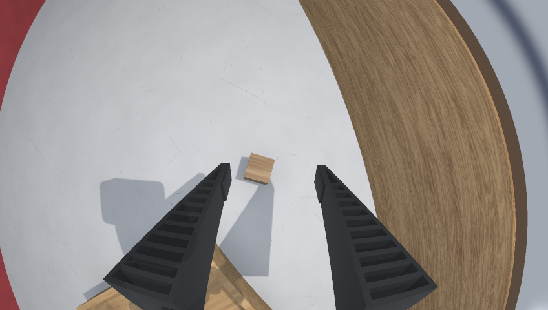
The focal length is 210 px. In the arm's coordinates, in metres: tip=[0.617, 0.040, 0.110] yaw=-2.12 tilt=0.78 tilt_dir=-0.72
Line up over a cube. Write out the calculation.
Cube: pixel (259, 169)
Where the gripper would land if lowered straight down: (264, 179)
Gap right in the picture ≈ -0.005 m
Gap up in the picture ≈ 0.010 m
Picture right, in the arm's axes = (cos(yaw), sin(yaw)) = (cos(-2.12), sin(-2.12)) = (-0.522, -0.853)
Picture up, in the arm's axes = (-sin(yaw), cos(yaw)) = (0.853, -0.522)
Move = gap right × picture right + gap up × picture up = -0.005 × (-0.522, -0.853) + 0.010 × (0.853, -0.522) = (0.011, -0.001) m
Goal = tip + move = (0.617, 0.040) + (0.011, -0.001) = (0.628, 0.039) m
Length of the move = √(0.011² + (-0.001)²) = 0.011 m
Lined up before the move (within 0.02 m)? 0.011 < 0.02, so yes
